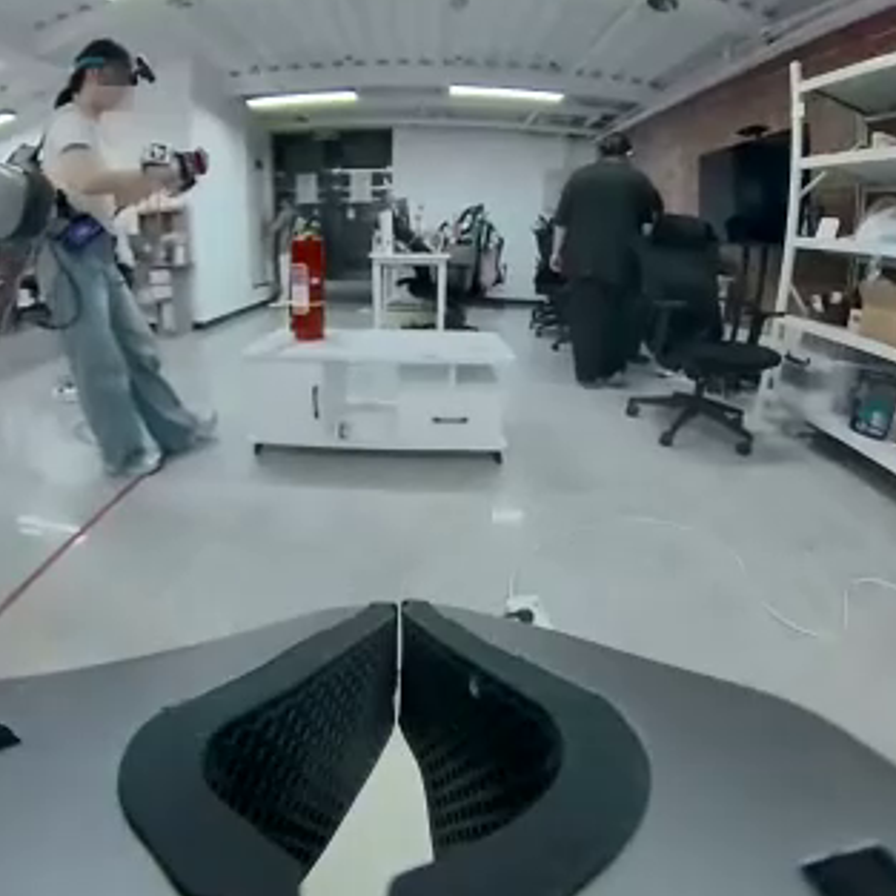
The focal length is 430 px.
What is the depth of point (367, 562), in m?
1.113
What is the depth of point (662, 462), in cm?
161.4
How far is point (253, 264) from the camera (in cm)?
532.1
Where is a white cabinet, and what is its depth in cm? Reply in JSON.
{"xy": [379, 393], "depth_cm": 191.4}
